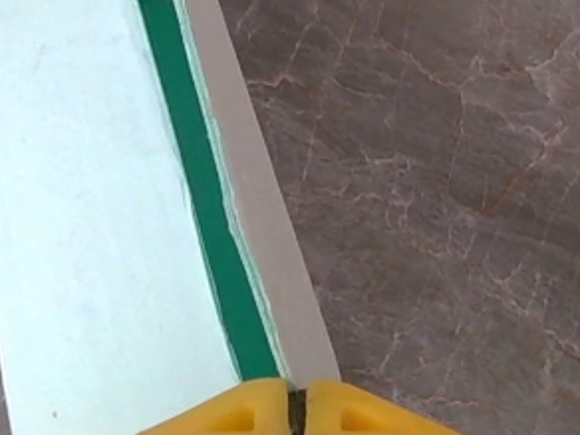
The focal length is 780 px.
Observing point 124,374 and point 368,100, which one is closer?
point 124,374

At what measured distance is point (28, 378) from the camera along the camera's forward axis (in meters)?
0.13

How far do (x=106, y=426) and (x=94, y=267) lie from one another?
0.084 ft

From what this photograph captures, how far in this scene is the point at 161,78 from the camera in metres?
0.14

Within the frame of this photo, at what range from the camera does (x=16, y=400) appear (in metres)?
0.13

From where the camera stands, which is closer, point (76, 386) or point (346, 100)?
point (76, 386)

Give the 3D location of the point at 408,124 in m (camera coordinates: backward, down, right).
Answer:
(-0.246, -0.030, 0.038)

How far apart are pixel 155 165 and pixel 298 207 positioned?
0.11m

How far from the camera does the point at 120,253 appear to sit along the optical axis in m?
0.13

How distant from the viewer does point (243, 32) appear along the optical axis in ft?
0.85

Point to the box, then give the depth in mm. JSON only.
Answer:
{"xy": [58, 153], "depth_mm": 140}

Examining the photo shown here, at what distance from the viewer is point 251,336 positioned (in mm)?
126

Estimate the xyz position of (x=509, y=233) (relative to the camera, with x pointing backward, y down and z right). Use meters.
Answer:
(-0.235, 0.004, 0.066)

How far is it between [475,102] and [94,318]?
157 millimetres

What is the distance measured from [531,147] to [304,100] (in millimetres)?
73

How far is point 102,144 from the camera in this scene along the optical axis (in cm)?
13.9

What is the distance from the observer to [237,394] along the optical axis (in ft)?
0.29

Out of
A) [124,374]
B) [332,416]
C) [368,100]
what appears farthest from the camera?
[368,100]
